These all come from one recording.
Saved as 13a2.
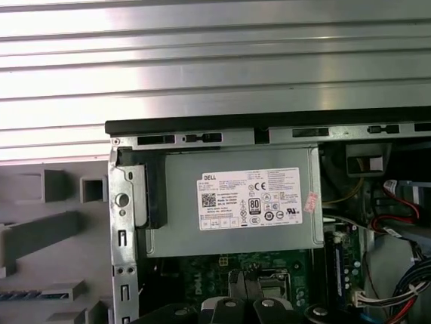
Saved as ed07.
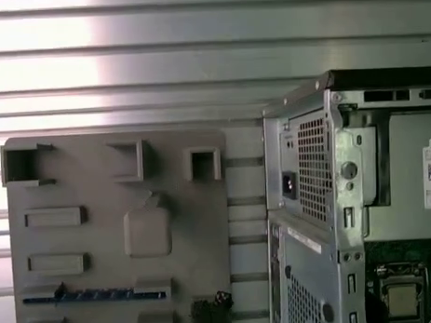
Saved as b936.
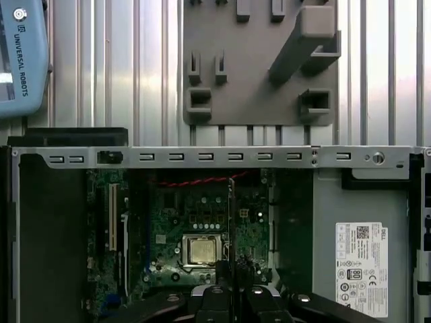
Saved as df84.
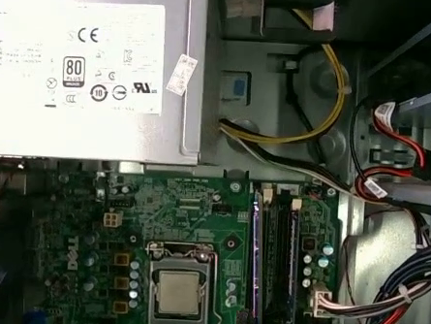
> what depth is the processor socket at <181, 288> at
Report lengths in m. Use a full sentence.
Along the camera's viewing axis, the processor socket at <181, 288> is 0.285 m out.
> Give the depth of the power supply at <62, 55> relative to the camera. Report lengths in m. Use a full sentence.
The power supply at <62, 55> sits 0.155 m from the camera.
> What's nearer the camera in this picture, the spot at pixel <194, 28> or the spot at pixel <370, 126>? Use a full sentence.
The nearer to the camera, of the spot at pixel <194, 28> and the spot at pixel <370, 126>, is the spot at pixel <194, 28>.
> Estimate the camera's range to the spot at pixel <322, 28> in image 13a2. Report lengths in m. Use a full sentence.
The spot at pixel <322, 28> in image 13a2 is at a depth of 0.388 m.
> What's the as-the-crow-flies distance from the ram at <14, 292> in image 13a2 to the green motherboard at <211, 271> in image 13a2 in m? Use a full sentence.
The Euclidean distance from the ram at <14, 292> in image 13a2 to the green motherboard at <211, 271> in image 13a2 measures 0.242 m.
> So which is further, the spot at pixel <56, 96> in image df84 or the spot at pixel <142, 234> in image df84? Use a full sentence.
Measured from the camera, the farther of the spot at pixel <56, 96> in image df84 and the spot at pixel <142, 234> in image df84 is the spot at pixel <142, 234> in image df84.
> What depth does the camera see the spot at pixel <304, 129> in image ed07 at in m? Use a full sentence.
The distance between the lens and the spot at pixel <304, 129> in image ed07 is 0.297 m.
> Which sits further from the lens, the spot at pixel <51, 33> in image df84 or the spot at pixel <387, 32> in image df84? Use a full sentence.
Between the spot at pixel <387, 32> in image df84 and the spot at pixel <51, 33> in image df84, the object deeper in the scene is the spot at pixel <387, 32> in image df84.
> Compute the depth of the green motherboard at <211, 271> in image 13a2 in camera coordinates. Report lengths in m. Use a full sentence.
The scene depth at the green motherboard at <211, 271> in image 13a2 is 0.359 m.
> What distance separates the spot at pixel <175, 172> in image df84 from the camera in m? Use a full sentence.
The distance between the lens and the spot at pixel <175, 172> in image df84 is 0.299 m.
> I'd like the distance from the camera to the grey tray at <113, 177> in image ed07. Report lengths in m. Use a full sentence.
The grey tray at <113, 177> in image ed07 appears at a camera distance of 0.356 m.
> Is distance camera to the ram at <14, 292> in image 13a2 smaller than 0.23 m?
No
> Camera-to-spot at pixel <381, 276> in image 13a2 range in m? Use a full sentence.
The image puts the spot at pixel <381, 276> in image 13a2 at a depth of 0.372 m.
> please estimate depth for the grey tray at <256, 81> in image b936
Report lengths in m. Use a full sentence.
Looking through the camera, the grey tray at <256, 81> in image b936 is about 0.363 m away.
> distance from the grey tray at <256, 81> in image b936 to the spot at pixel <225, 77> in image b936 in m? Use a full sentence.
The distance from the grey tray at <256, 81> in image b936 to the spot at pixel <225, 77> in image b936 is 0.045 m.
